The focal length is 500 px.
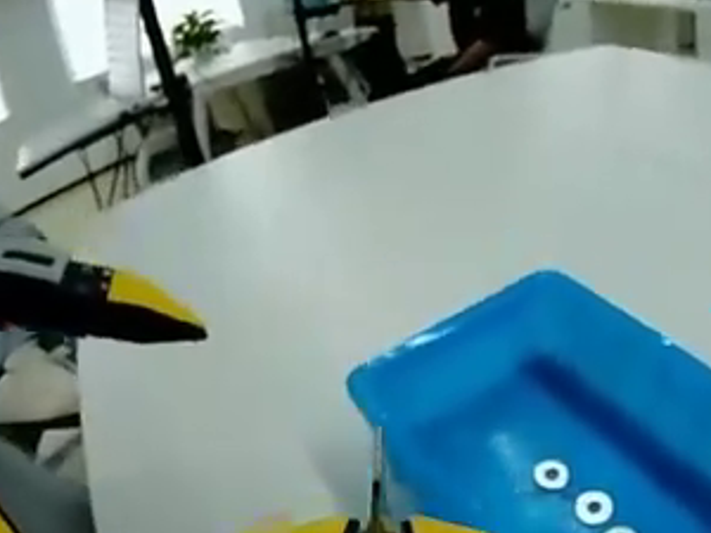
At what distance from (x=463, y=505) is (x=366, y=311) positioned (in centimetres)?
19.4

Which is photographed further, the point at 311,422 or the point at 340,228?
the point at 340,228

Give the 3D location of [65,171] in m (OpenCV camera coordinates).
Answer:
(-2.400, -0.786, 3.600)

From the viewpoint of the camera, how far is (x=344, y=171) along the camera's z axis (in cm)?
56.7

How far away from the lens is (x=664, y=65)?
0.800 m

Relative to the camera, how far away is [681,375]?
0.569 ft

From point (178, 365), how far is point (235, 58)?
7.794ft

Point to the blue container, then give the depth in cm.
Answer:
[652,422], 19.4 cm

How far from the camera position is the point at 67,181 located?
364.2 centimetres

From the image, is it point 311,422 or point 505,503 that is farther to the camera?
point 311,422

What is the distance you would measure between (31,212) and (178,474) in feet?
13.905

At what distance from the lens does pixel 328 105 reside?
237.5 cm

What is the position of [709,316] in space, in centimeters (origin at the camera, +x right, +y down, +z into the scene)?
(22.1, 3.0, 25.6)

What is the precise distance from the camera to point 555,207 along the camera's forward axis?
407 millimetres

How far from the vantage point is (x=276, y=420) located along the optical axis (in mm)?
271

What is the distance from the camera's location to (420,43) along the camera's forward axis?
419.3 cm

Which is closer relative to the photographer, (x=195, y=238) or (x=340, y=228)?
(x=340, y=228)

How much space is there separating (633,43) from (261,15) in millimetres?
2931
